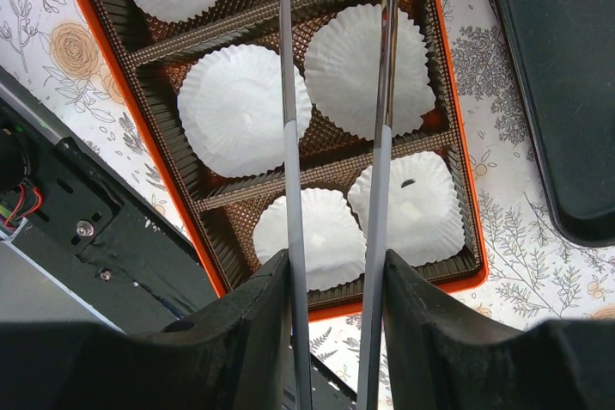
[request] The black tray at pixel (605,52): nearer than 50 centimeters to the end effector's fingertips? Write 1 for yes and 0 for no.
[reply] 1
